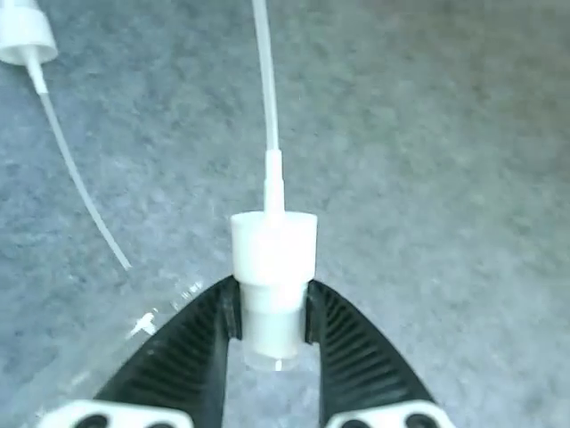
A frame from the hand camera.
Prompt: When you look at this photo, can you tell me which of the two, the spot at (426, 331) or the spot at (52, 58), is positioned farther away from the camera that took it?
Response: the spot at (426, 331)

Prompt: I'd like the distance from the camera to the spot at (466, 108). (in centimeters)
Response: 23.0 centimeters

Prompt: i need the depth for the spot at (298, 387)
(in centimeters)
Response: 22.7 centimeters

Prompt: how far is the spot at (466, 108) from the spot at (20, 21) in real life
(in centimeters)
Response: 22.4 centimeters

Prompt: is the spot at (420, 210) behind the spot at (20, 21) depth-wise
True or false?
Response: true

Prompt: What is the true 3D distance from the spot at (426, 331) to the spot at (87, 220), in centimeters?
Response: 19.6 centimeters

